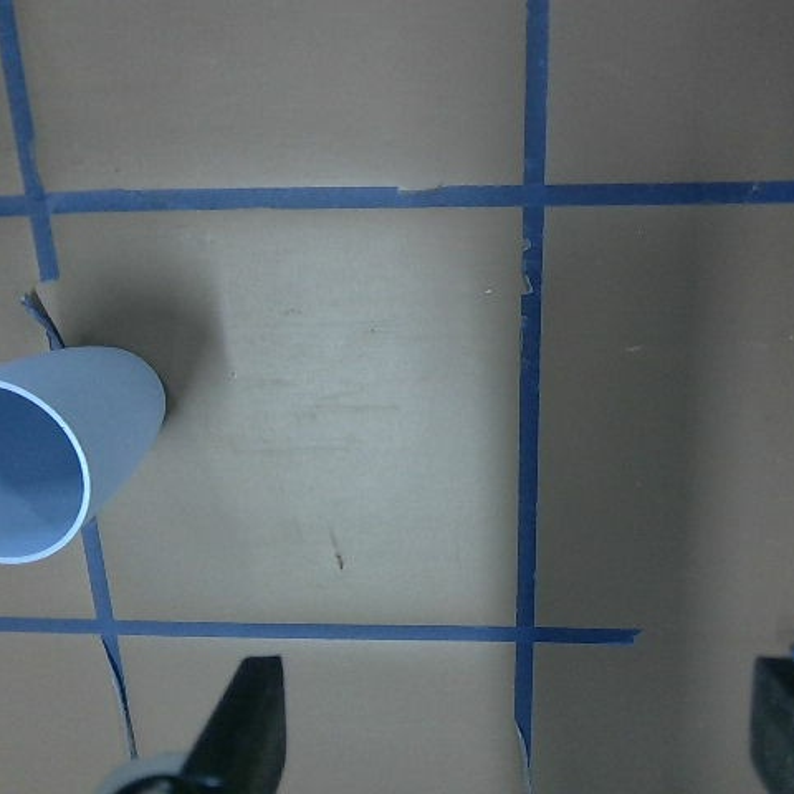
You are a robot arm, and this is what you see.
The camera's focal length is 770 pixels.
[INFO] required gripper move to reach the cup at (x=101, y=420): 16.0 centimetres left, 3.0 centimetres up and 16.2 centimetres forward
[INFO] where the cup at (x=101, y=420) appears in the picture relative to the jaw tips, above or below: above
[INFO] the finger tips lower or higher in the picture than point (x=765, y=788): higher
